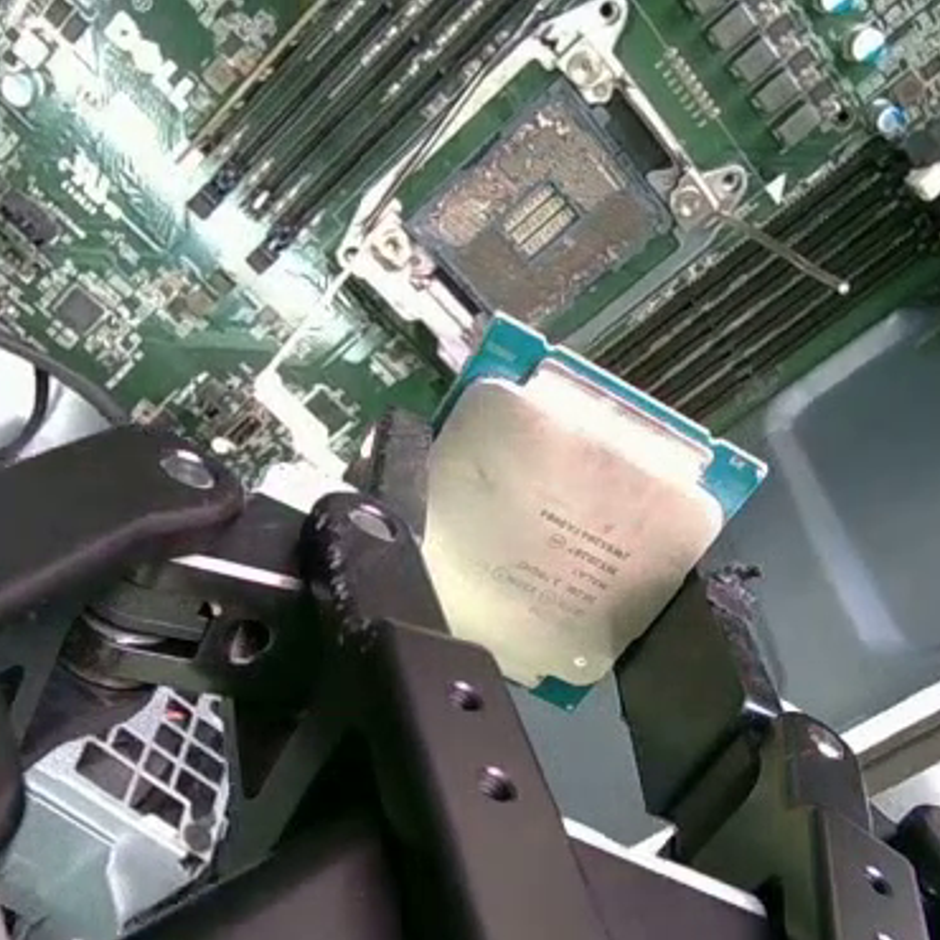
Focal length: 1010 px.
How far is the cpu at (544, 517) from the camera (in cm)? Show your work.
Real span ≈ 4.2 cm
Edges: (429, 451), (674, 591)
Span in the image = √((674 − 429)² + (591 − 451)²) = 282 px
Depth = focal length × real span / span in the image = 1010 × 4.2 / 282 = 15.0 cm
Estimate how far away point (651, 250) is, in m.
0.291
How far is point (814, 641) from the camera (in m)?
0.238
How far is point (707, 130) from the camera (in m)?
0.272
